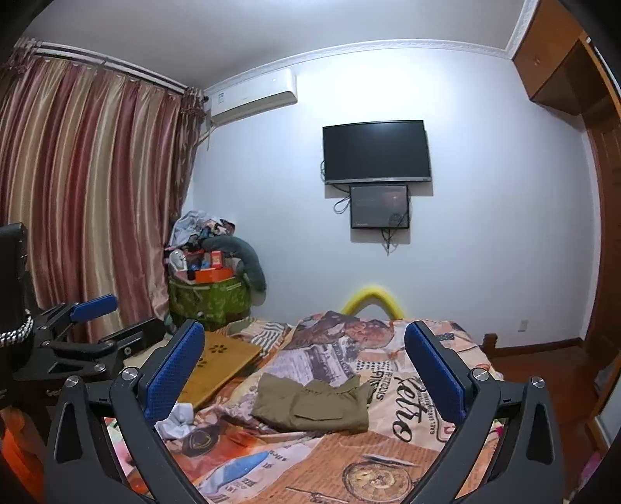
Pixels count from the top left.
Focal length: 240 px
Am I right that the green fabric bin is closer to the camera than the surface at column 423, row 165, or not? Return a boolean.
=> false
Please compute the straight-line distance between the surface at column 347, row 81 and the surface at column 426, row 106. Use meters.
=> 0.64 metres
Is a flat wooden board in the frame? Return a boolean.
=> true
